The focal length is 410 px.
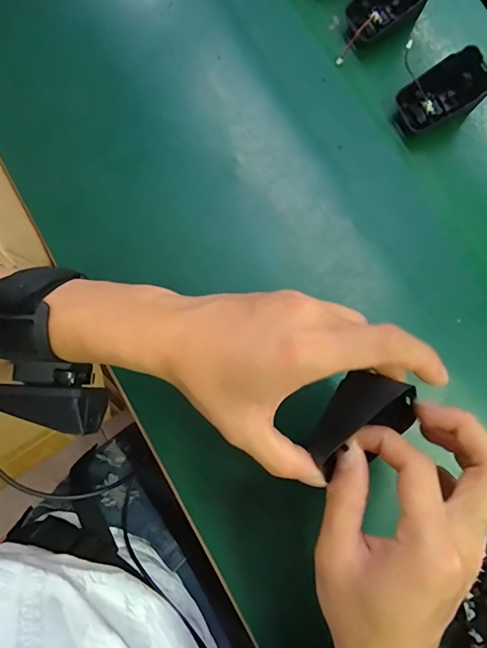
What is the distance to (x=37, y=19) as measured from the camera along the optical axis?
404 millimetres

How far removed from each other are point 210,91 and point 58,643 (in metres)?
0.455

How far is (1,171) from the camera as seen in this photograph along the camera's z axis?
0.387 meters

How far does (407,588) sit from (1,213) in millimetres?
384

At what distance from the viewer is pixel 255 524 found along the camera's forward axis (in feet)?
1.034

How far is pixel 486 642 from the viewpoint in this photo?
0.895 ft

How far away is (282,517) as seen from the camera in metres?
0.313

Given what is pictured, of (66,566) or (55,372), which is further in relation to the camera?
(66,566)

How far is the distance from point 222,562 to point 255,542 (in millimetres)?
30

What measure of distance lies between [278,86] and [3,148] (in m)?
0.264

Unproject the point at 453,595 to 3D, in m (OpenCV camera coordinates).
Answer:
(0.096, 0.125, 0.185)

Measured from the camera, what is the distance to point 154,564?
1.271ft

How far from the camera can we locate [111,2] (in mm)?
392

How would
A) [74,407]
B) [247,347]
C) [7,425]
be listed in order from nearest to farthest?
1. [247,347]
2. [74,407]
3. [7,425]

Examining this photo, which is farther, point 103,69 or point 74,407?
point 103,69

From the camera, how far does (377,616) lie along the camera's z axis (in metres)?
0.188

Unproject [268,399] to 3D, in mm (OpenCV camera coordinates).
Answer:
(12, 37, 202)

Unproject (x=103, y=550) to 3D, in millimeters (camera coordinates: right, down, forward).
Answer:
(-133, 217, 388)

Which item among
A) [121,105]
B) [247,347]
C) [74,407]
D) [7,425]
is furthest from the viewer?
[121,105]

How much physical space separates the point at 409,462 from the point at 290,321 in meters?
0.095

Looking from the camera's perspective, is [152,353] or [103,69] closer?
[152,353]

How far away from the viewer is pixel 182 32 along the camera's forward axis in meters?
0.388

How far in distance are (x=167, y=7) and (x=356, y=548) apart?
466mm
